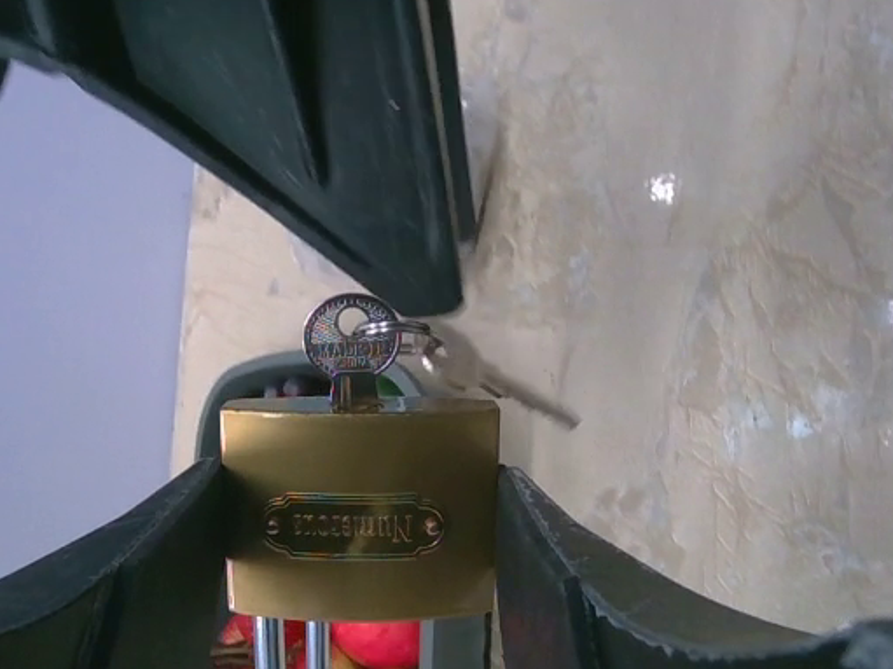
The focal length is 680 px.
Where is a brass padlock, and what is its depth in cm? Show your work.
Pixel: (362, 491)
Edge pixels: (359, 296), (359, 619)
Size in pixels = 619 − 296 = 323 px
Real size ≈ 6.3 cm
Depth = focal length × real size / size in pixels = 680 × 6.3 / 323 = 13.3 cm
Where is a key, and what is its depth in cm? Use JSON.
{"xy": [463, 372], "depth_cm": 39.7}
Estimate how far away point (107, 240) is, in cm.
65.9
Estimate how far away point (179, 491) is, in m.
0.122
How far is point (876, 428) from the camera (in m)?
0.245
